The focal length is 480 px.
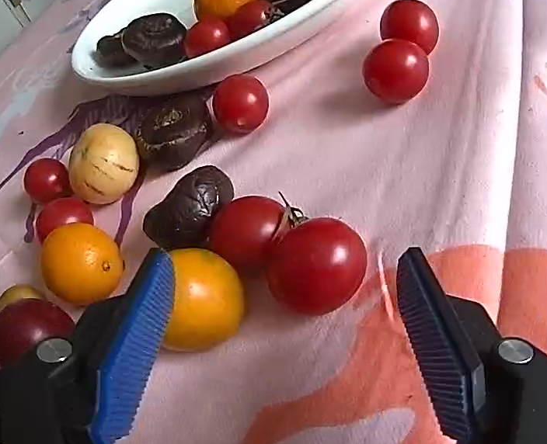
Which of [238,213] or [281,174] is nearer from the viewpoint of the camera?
[238,213]

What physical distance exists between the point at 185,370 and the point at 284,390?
3.9 centimetres

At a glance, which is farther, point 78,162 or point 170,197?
point 78,162

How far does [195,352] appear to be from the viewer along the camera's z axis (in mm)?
167

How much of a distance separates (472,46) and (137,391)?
0.21 metres

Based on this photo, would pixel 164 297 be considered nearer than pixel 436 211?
Yes

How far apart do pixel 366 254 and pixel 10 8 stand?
1656mm

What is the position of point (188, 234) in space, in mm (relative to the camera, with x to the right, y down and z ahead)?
(-32, 5, 180)

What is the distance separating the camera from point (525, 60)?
19.1cm

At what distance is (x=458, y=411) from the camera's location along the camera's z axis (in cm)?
7.4

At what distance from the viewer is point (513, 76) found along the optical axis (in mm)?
188

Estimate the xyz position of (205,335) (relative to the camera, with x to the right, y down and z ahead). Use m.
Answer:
(-0.022, 0.038, 0.154)

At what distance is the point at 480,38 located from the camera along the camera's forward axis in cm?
21.3

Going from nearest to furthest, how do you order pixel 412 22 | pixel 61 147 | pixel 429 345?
pixel 429 345
pixel 412 22
pixel 61 147

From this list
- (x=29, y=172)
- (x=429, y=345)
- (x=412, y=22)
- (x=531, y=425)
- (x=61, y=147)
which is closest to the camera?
(x=531, y=425)

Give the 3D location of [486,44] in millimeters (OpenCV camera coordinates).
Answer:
(106, -85, 208)

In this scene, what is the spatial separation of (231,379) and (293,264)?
4.5 centimetres

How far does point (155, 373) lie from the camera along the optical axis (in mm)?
167

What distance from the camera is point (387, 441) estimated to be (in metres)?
0.12

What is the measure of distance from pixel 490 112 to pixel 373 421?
0.13 metres

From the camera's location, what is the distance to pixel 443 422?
0.08 meters

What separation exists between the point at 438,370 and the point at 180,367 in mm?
104

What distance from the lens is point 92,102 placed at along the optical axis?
0.34 metres
